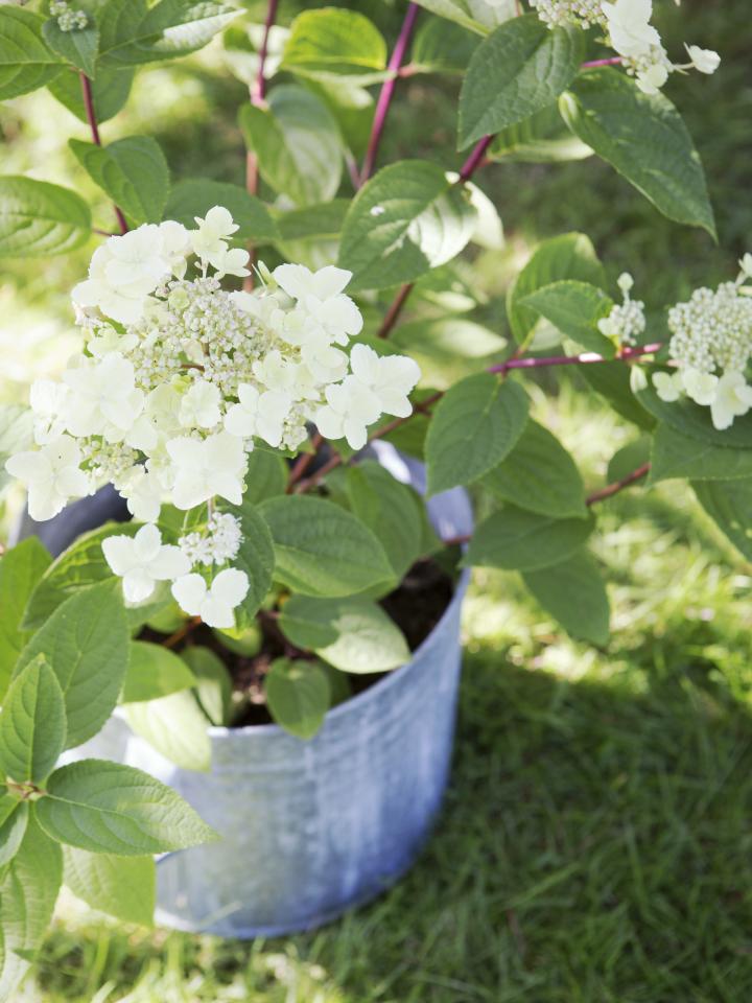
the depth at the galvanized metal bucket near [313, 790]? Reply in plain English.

Depth: 44.7 inches.

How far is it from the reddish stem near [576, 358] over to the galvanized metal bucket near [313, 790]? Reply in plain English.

~13.8 inches

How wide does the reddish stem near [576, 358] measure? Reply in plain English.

0.2 inches, roughly.

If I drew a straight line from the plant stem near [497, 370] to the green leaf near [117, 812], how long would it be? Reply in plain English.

About 13.2 inches, straight-line.

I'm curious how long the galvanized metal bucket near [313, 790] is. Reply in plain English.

13.9 inches or so.

